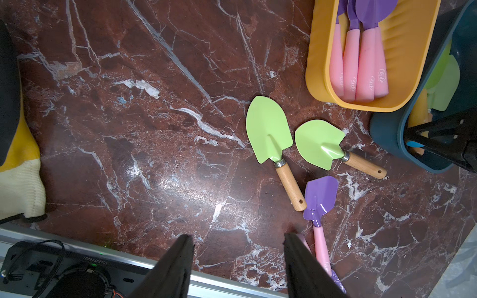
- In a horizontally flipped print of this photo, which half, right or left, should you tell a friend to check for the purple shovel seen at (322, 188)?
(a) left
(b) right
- a
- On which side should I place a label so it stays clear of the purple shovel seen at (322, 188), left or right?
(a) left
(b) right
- a
